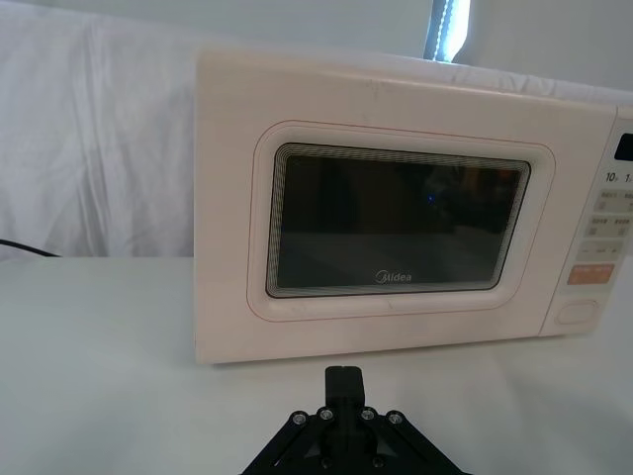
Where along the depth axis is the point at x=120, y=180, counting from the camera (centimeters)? approximately 55.7 cm
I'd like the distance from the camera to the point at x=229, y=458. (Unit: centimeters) approximately 25.6 cm
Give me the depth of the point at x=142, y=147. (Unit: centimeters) approximately 55.0 cm
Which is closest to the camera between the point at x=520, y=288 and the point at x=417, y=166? the point at x=417, y=166
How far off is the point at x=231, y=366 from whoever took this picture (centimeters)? approximately 34.2 cm
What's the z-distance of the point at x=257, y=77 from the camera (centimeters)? approximately 24.4 cm
